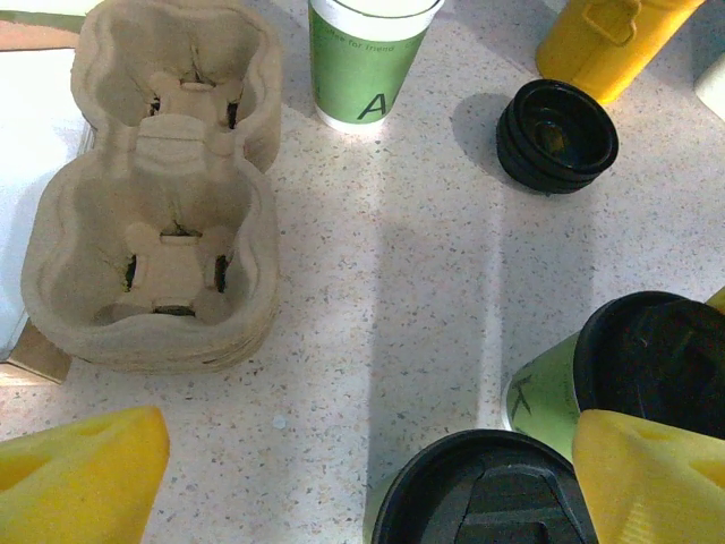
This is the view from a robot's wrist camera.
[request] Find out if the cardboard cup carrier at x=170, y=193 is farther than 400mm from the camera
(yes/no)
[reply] No
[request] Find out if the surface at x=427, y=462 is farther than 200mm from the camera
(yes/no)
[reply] No
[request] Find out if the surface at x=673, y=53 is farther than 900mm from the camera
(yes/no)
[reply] No
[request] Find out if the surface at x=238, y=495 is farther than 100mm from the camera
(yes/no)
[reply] Yes
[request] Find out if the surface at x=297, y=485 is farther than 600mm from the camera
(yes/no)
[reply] No
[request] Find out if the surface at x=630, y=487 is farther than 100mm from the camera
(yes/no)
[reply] No
